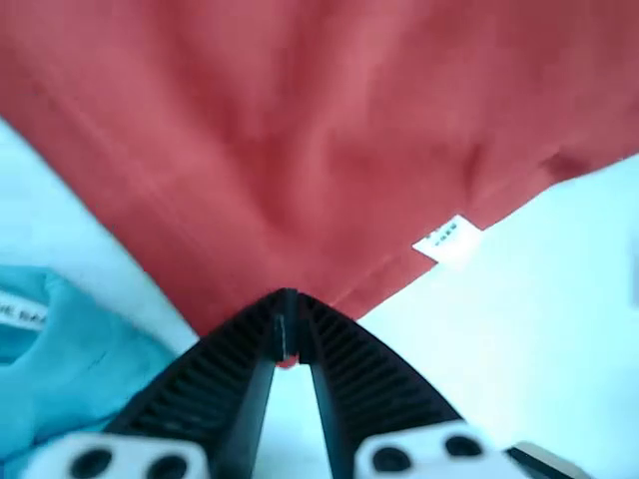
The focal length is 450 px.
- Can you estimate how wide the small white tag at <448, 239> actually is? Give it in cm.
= 1.4
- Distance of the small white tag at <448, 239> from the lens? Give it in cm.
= 13.5
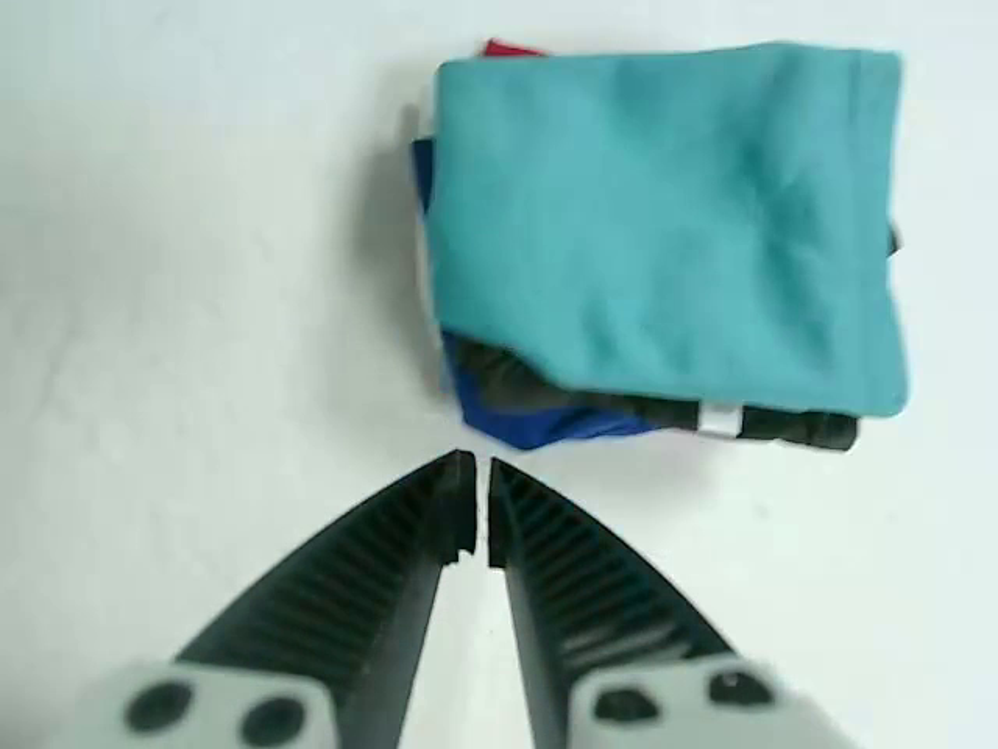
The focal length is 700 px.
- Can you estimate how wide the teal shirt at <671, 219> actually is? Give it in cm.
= 18.0
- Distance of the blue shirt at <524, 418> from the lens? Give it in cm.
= 26.0
